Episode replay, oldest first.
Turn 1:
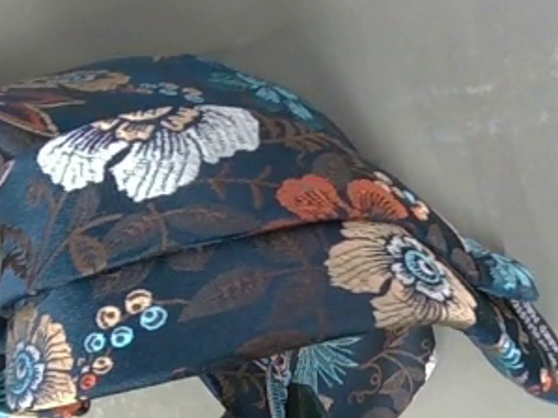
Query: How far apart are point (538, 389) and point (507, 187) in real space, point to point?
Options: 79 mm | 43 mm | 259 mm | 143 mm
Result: 43 mm
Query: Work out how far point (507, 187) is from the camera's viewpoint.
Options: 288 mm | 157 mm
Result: 157 mm
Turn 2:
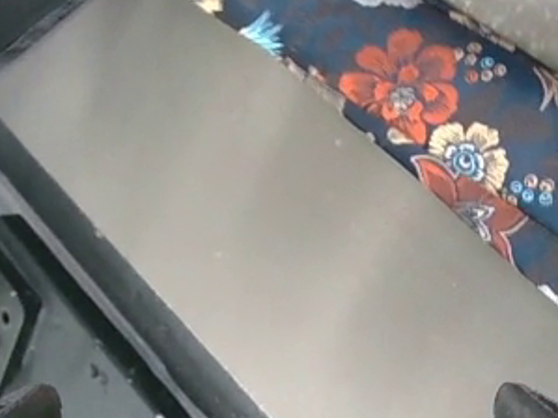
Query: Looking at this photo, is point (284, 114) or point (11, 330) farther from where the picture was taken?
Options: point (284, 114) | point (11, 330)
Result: point (11, 330)
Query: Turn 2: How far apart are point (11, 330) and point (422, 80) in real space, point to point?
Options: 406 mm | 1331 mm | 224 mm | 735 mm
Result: 224 mm
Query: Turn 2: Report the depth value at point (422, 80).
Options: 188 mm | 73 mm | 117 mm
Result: 188 mm
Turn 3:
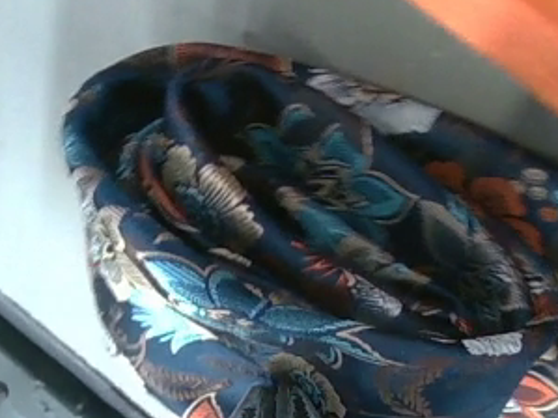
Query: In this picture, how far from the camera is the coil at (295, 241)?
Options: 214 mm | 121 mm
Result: 121 mm
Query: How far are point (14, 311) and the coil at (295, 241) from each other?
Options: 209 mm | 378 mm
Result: 209 mm
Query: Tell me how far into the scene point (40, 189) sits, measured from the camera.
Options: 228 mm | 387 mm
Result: 228 mm
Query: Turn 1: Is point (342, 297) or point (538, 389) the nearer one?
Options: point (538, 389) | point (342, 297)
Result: point (342, 297)
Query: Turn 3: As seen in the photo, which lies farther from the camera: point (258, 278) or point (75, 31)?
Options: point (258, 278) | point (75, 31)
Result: point (75, 31)
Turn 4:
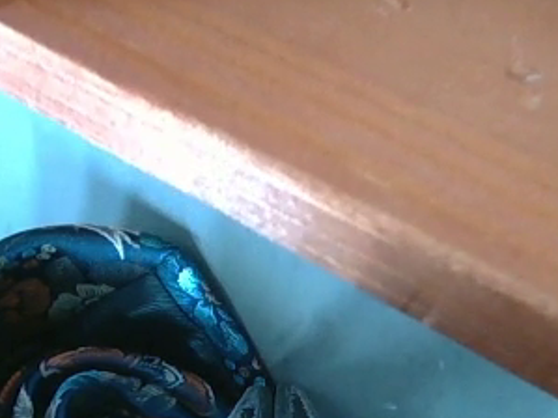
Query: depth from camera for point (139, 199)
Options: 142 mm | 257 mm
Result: 142 mm
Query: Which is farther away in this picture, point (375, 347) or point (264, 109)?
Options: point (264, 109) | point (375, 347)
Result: point (375, 347)
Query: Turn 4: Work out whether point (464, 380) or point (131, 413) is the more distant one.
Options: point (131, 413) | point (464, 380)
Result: point (131, 413)
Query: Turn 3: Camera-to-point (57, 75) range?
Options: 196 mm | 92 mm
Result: 196 mm
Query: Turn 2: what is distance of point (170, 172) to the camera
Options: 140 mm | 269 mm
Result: 269 mm
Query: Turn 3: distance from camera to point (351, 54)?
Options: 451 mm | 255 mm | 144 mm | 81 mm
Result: 144 mm
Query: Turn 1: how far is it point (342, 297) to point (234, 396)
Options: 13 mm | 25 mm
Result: 25 mm
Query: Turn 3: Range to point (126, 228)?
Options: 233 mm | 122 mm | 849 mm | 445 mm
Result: 122 mm
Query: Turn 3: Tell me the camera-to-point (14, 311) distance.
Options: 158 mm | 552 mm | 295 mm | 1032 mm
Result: 295 mm
